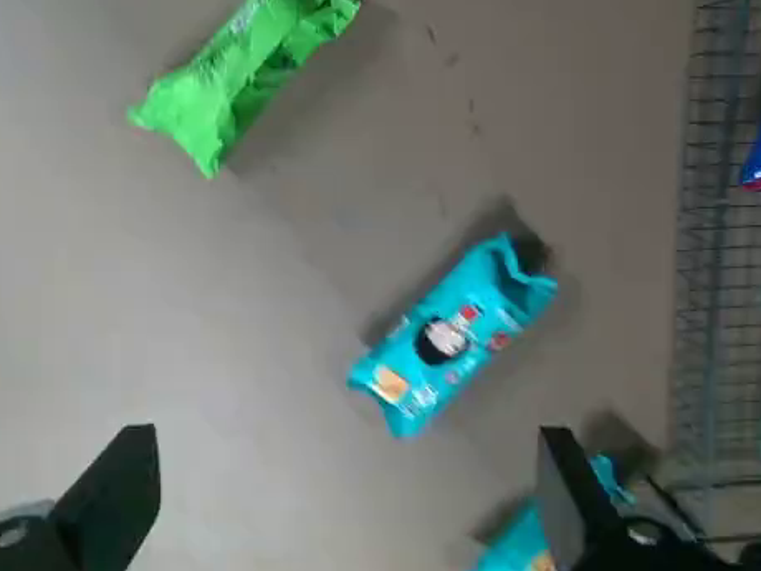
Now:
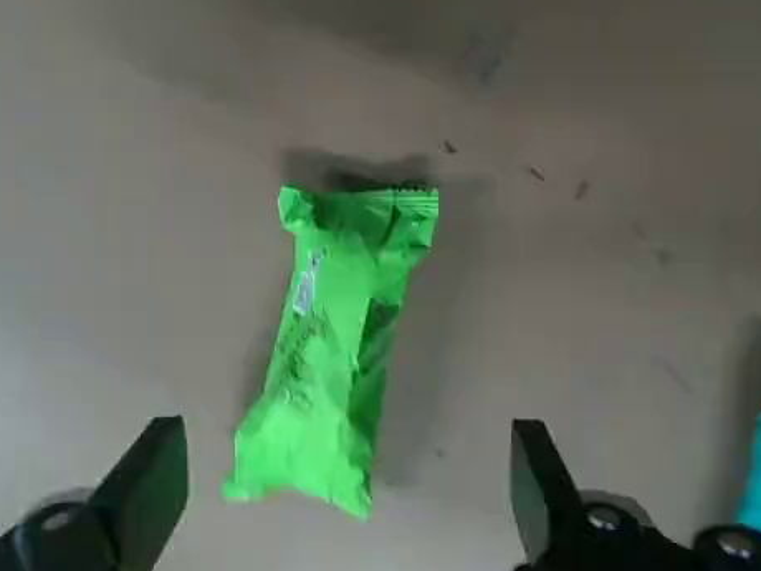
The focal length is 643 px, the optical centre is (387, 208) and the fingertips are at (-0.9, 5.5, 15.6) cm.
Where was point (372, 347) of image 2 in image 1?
[269, 77]
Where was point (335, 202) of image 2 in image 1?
out of view
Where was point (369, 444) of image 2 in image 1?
[236, 132]
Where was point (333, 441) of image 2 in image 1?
[213, 115]
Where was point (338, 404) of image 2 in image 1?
[228, 94]
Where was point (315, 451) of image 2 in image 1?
[199, 116]
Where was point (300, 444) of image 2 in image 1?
[191, 107]
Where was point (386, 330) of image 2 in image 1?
[283, 72]
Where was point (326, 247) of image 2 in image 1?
out of view
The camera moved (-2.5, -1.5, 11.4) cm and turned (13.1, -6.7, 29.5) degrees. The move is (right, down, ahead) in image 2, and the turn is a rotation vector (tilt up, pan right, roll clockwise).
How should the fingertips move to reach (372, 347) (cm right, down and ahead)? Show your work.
Match in image 1: (269, 77)
Lens distortion: small
With the camera's turn undone = (269, 77) rotated by (-13.1, 6.7, -29.5) degrees = (332, 275)
Shift in y = 275 - 347 = -72 px
Pixels from centre = 275 - 208 = 67 px
Depth = (focal length * move down - pixels from centre * move ahead) / shift = (643 * (-1.5) - 67 * 11.4) / (-72) = (-964.5 - 763.8) / (-72) = -1728.3 / (-72) = 24.0 cm
Right of the camera = (x - centre x) * depth / focal length = (372 - 387) * 24.0 / 643 = -0.6 cm
Down from the camera = (y - centre y) * depth / focal length = (347 - 208) * 24.0 / 643 = 5.2 cm
From the fingertips = (right, down, depth) - fingertips = (-0.6, 5.2, 24.0) - (-0.9, 5.5, 15.6) = (0.3, -0.3, 8.4) cm
Between the fingers? no
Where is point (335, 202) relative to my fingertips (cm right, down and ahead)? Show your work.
Match in image 1: out of view, so can't triangulate
Estimated depth: about 24.3 cm
Right of the camera = (x - centre x) * depth / focal length = (335 - 387) * 24.3 / 643 = -2.0 cm
Down from the camera = (y - centre y) * depth / focal length = (202 - 208) * 24.3 / 643 = -0.2 cm
From the fingertips = (right, down, depth) - fingertips = (-2.0, -0.2, 24.3) - (-0.9, 5.5, 15.6) = (-1.1, -5.7, 8.7) cm
Between the fingers? no
